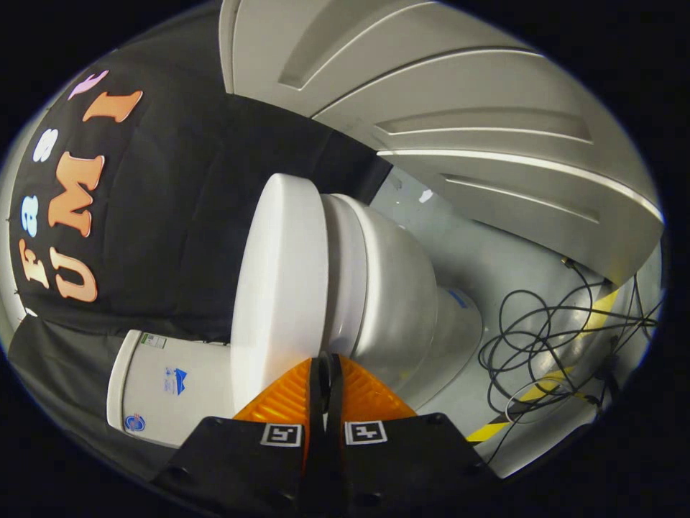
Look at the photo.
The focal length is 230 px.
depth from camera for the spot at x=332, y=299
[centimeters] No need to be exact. 15 cm
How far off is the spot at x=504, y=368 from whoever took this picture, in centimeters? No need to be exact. 32 cm
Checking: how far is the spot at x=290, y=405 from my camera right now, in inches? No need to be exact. 3 in
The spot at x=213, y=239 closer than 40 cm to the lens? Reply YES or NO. NO
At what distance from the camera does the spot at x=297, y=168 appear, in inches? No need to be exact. 38 in
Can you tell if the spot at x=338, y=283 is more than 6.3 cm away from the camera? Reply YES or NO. YES
